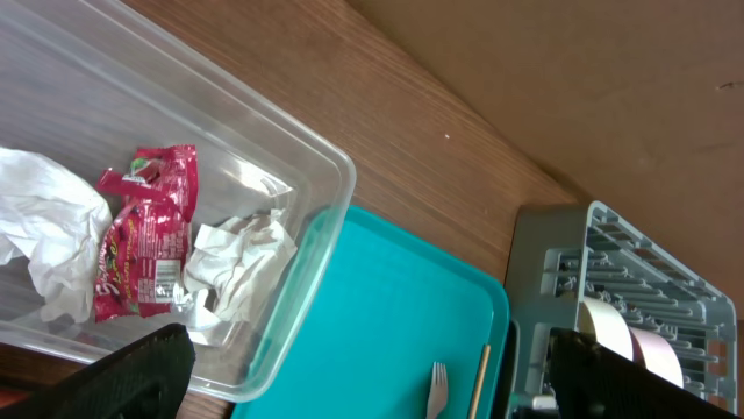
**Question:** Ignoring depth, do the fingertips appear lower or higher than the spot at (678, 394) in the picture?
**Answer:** The fingertips are higher in the picture.

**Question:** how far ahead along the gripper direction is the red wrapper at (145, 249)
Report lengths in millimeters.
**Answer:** I'd say 172 millimeters.

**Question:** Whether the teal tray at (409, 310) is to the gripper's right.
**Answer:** yes

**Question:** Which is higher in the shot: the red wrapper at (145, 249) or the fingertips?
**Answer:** In the shot, the red wrapper at (145, 249) appears higher than the fingertips.

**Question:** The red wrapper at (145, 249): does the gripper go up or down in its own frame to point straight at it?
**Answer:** It's down.

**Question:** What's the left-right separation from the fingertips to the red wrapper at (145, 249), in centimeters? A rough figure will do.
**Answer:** That's 17 centimeters to the left.

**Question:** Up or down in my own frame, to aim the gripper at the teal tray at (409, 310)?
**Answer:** Move the gripper down.

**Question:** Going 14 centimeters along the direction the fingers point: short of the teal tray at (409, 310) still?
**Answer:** yes

